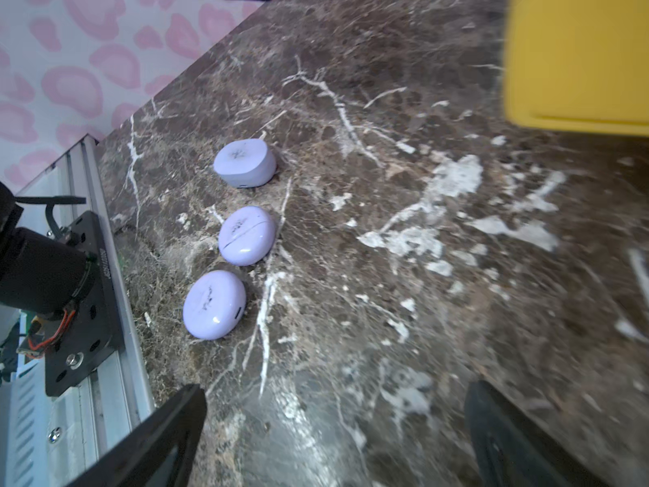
In this image, which is closer: the point at (620, 325) or the point at (325, 45)? Answer in a sentence. Answer: The point at (620, 325) is closest.
how far away is the point at (355, 439) from the camera in this shot
Tell me briefly. Answer: 6 in.
Seen from the camera, which is farther off, the point at (456, 335) or the point at (63, 218)? Answer in a sentence. Answer: It's the point at (63, 218).
From where this photo was taken, how far away is the point at (459, 438)? Tell me briefly. Answer: Somewhere near 5 in.
Tell me the distance from the viewpoint to the point at (413, 171). Answer in a sentence. Answer: Its depth is about 8 in.
Distance from the point at (325, 45) to the point at (459, 438)? Tell me briefly. Answer: approx 15 in
Say how far the point at (456, 335) is from the point at (355, 439). Answer in a sentence. Answer: It comes to 3 in.
Please estimate how far the point at (63, 218) lies from the point at (620, 325). Tell me briefly. Answer: approx 22 in
